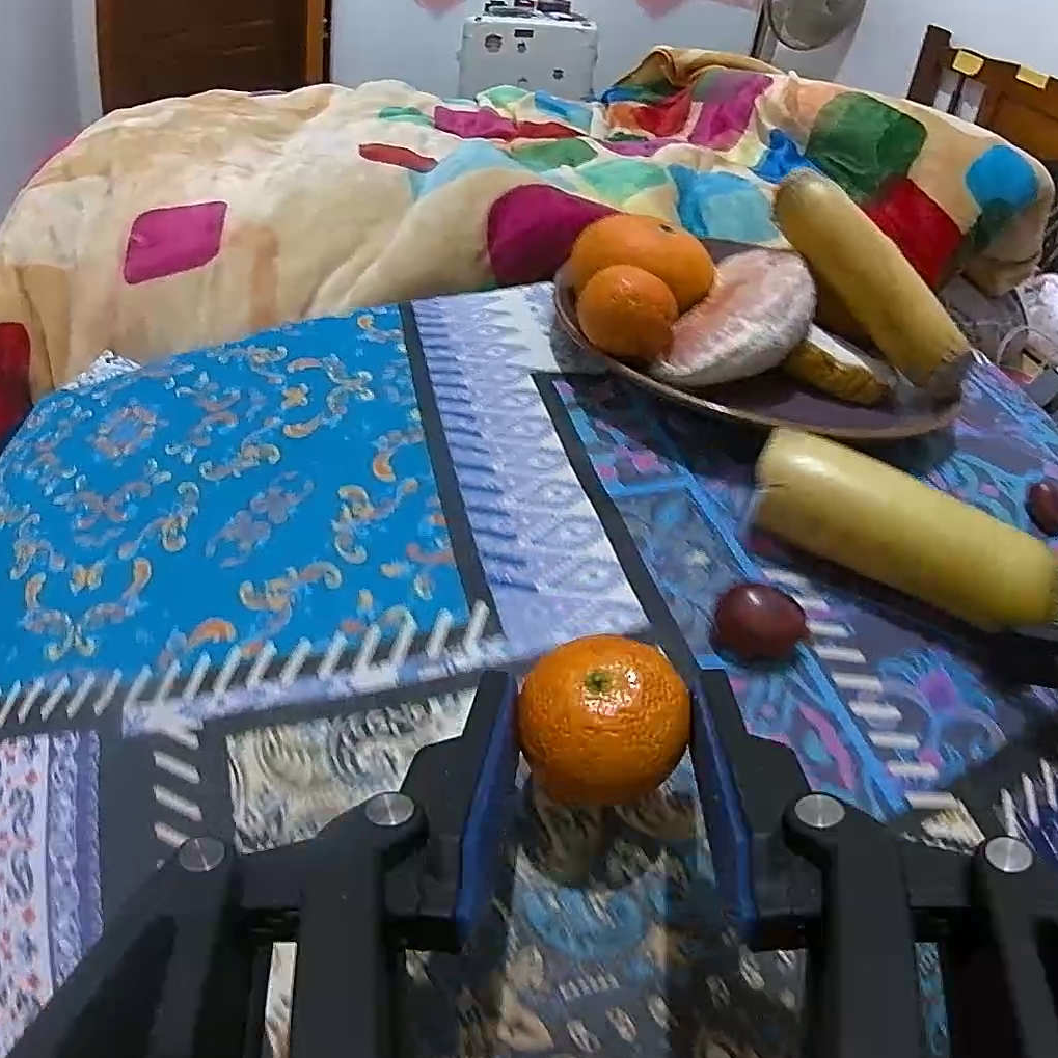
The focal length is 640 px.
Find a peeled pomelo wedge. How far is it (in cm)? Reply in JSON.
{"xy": [752, 320], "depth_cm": 23.1}
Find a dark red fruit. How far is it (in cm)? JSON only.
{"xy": [758, 620], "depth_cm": 16.3}
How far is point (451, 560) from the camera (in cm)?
18.5
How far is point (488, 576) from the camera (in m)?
0.182
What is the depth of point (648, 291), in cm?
22.3
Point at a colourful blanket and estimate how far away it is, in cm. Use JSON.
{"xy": [210, 217], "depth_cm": 40.4}
